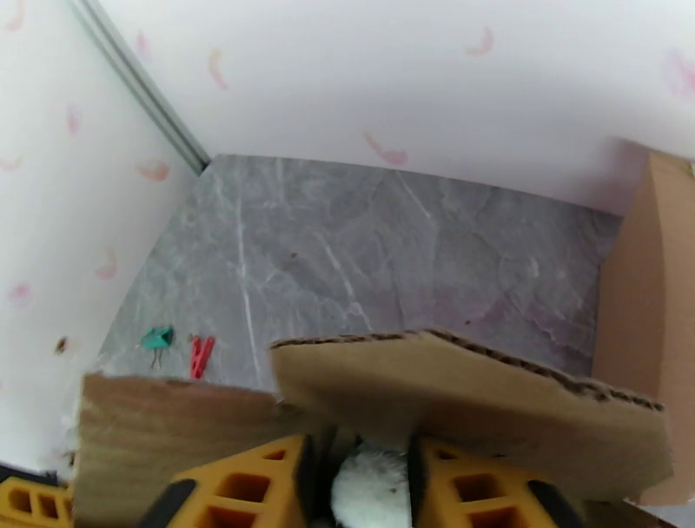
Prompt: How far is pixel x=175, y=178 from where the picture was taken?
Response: The depth is 24.5 inches.

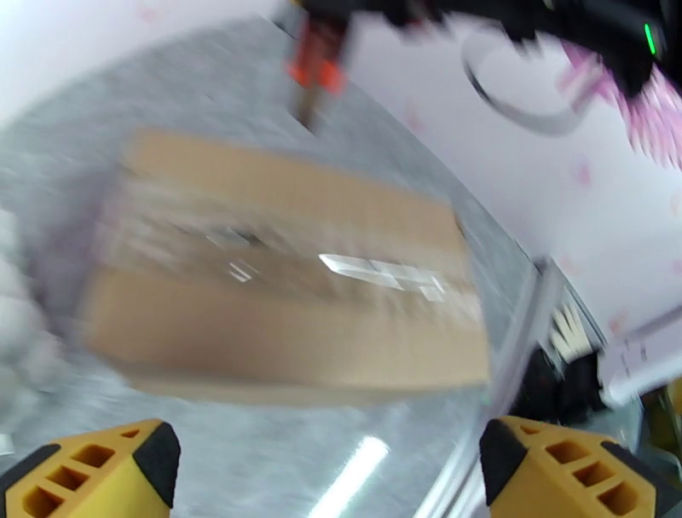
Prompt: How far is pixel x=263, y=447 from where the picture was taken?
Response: The depth is 11.2 inches.

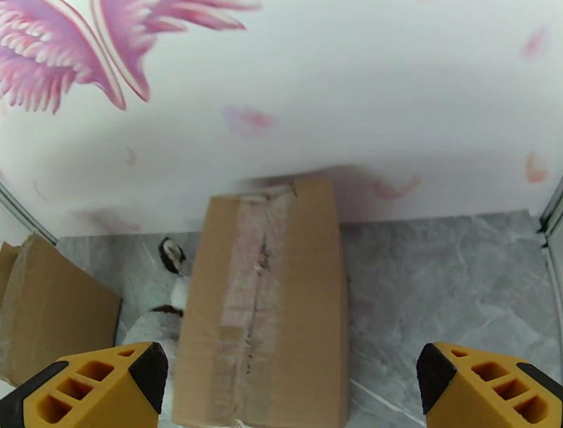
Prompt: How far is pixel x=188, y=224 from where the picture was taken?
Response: The depth is 19.6 inches.

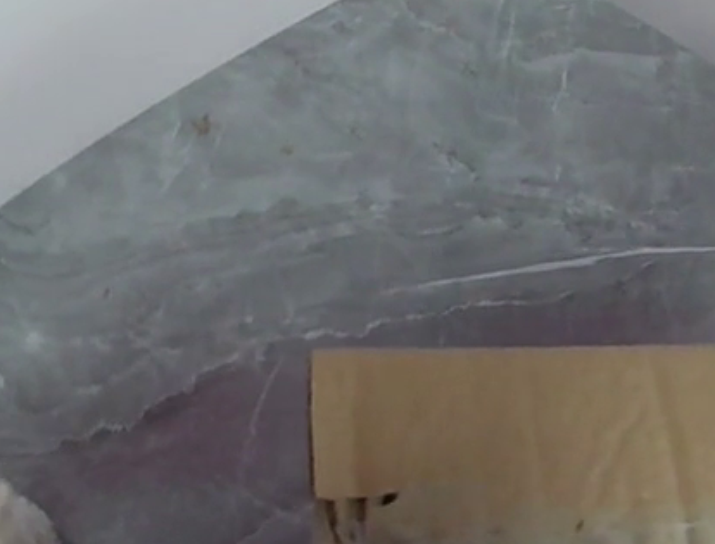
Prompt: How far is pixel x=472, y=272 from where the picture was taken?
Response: The depth is 15.1 inches.

